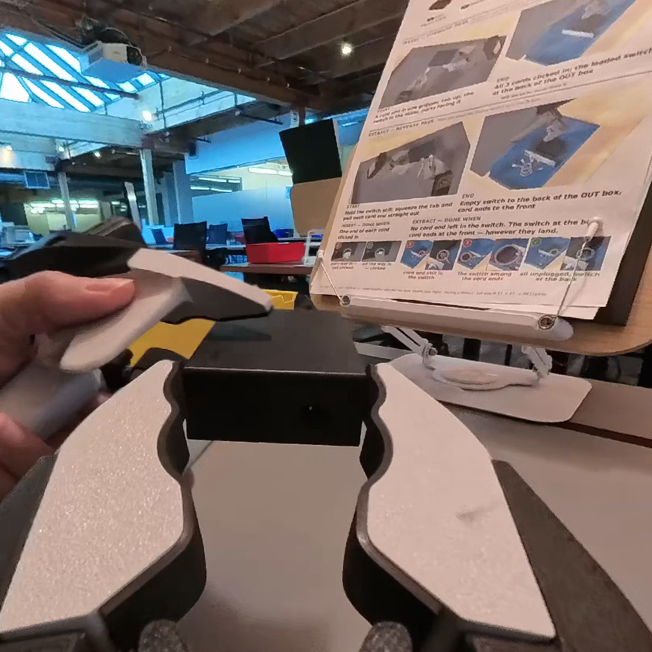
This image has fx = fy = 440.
The distance of the switch located at (272, 409) from the grey table located at (601, 523) is about 10.4 in.
The distance of the point at (157, 310) from the point at (474, 283) is about 13.2 in.
The distance of the point at (426, 236) from the point at (180, 571) is about 17.5 in.
The distance of the point at (21, 300) from the point at (418, 22) is about 23.5 in.
